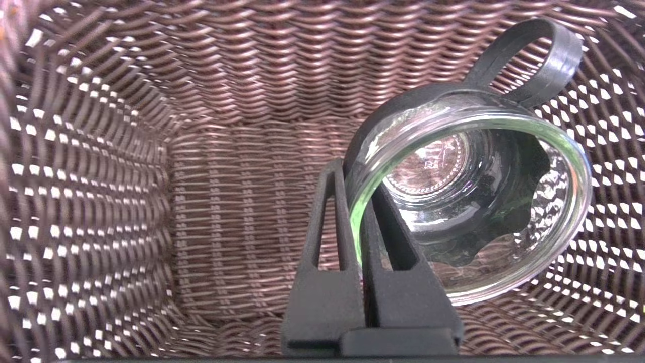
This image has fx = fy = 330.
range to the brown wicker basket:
21cm
